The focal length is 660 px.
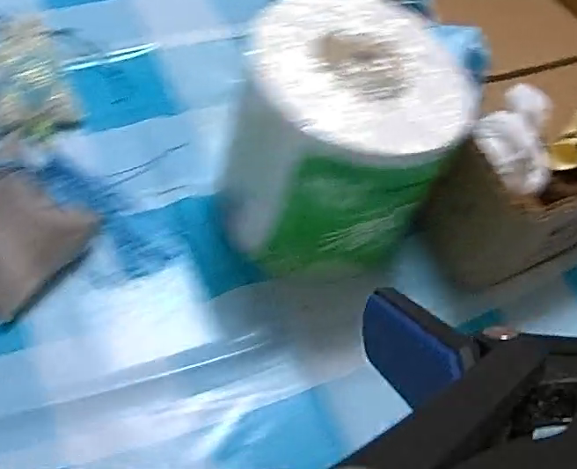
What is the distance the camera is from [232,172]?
28.9 centimetres

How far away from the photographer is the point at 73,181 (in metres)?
0.312

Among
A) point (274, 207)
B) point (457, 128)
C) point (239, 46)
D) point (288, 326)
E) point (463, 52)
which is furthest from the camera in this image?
point (239, 46)

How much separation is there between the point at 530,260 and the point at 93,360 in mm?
216

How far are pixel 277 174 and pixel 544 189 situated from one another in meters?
0.180

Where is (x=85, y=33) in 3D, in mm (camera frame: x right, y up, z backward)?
(-123, 122, -374)

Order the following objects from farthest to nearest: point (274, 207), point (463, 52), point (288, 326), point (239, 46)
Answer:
point (239, 46) > point (463, 52) > point (288, 326) > point (274, 207)

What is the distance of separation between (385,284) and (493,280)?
0.055m

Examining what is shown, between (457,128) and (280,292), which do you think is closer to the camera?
(457,128)

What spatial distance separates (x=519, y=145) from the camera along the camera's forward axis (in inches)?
13.18

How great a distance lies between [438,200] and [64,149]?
192mm

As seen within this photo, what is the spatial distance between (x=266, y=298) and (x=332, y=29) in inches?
4.89

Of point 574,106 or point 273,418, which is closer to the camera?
point 273,418

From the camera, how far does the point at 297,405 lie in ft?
0.916

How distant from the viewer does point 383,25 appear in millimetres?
280

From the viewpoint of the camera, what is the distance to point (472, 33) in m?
0.369

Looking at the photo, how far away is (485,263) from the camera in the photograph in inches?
12.11

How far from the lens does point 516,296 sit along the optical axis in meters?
0.337

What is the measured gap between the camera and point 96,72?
0.358 m

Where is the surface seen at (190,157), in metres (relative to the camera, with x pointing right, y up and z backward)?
(-0.051, 0.040, -0.340)

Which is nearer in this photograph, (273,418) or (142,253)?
(273,418)

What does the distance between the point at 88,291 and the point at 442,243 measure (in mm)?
173

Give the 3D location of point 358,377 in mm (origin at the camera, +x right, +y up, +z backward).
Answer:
(33, -65, -293)
